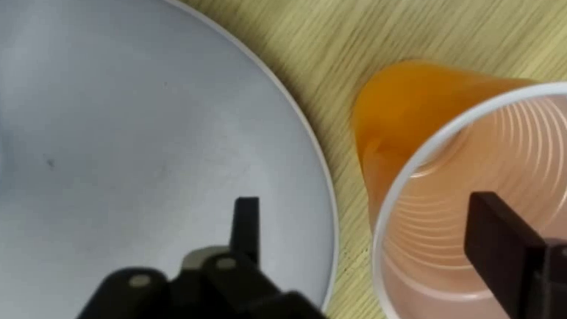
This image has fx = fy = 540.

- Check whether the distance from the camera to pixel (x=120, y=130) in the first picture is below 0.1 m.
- No.
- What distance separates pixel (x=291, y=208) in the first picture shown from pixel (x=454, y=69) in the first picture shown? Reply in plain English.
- The vector from pixel (x=291, y=208) in the first picture shown to pixel (x=454, y=69) in the first picture shown has a length of 0.102 m.
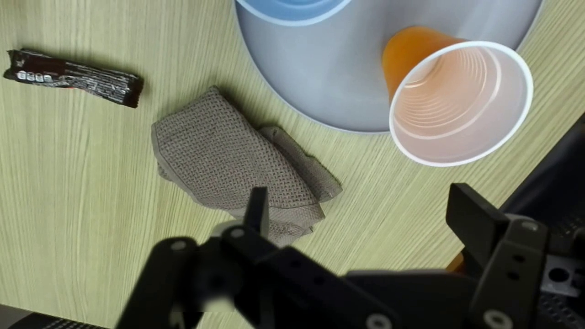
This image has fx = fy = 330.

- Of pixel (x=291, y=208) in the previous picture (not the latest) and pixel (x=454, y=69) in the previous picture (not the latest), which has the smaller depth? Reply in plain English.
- In the depth comparison of pixel (x=291, y=208) in the previous picture (not the latest) and pixel (x=454, y=69) in the previous picture (not the latest), the closer one is pixel (x=454, y=69) in the previous picture (not the latest).
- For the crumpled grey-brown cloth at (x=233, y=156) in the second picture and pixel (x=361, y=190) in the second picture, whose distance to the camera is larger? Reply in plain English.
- Of the crumpled grey-brown cloth at (x=233, y=156) in the second picture and pixel (x=361, y=190) in the second picture, the one with the larger depth is pixel (x=361, y=190) in the second picture.
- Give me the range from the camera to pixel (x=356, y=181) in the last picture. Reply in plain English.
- From the lens, pixel (x=356, y=181) in the last picture is about 0.409 m away.
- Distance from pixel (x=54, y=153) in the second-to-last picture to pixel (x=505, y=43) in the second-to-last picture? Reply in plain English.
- As the crow flies, pixel (x=505, y=43) in the second-to-last picture to pixel (x=54, y=153) in the second-to-last picture is 0.217 m.
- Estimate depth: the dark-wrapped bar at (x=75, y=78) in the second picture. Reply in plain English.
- From the look of it, the dark-wrapped bar at (x=75, y=78) in the second picture is 0.324 m from the camera.
